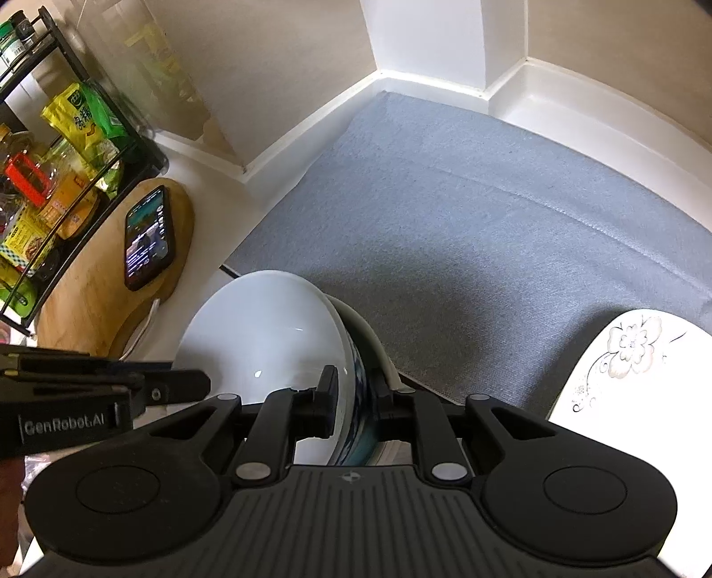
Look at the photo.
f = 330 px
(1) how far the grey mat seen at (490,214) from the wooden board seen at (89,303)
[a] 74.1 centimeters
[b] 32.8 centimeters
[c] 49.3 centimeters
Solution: [c]
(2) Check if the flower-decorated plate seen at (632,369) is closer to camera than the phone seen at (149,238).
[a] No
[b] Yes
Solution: [b]
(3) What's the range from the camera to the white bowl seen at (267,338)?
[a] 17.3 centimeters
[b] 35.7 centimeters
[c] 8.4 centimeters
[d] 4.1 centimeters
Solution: [a]
